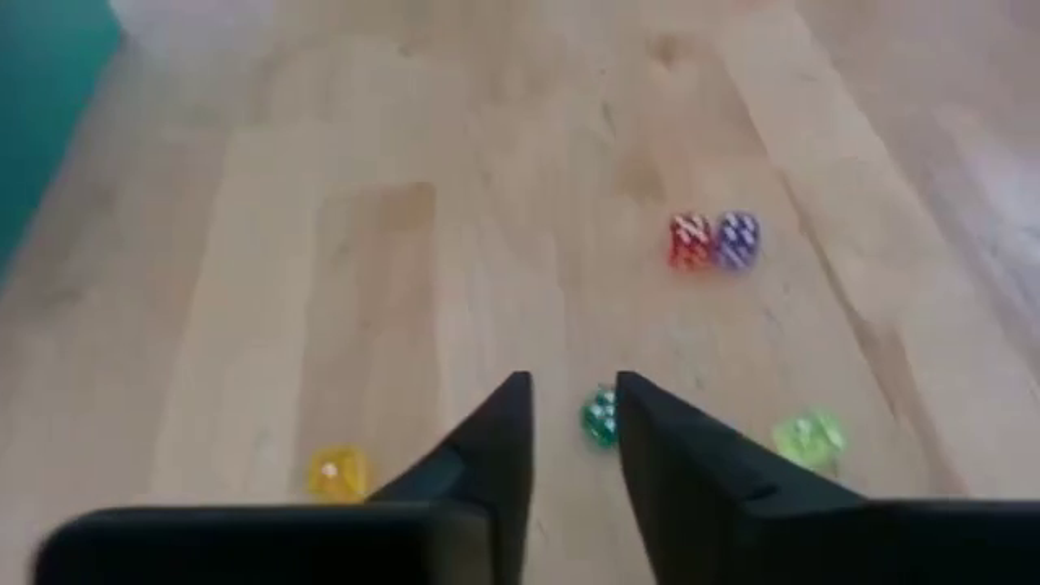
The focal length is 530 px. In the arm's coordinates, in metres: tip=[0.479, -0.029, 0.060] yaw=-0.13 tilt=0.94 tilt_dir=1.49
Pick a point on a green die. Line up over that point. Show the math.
Green die: pixel (600, 416)
Where the gripper would land: (570, 468)
Error right in the picture ~ 0.010 m
Error up in the picture ~ 0.015 m
Picture right, in the arm's axes = (cos(yaw), sin(yaw)) = (cos(-0.13), sin(-0.13)) = (0.992, -0.130)
Picture up, in the arm's axes = (-sin(yaw), cos(yaw)) = (0.130, 0.992)
Move = error right * picture right + error up * picture up = 0.010 * (0.992, -0.130) + 0.015 * (0.130, 0.992) = (0.012, 0.014) m
Target = tip + move = (0.479, -0.029) + (0.012, 0.014) = (0.491, -0.015) m
Length of the move = sqrt(0.012**2 + 0.014**2) = 0.018 m
Already lined up (within 0.02 m)? 0.018 < 0.02, so yes
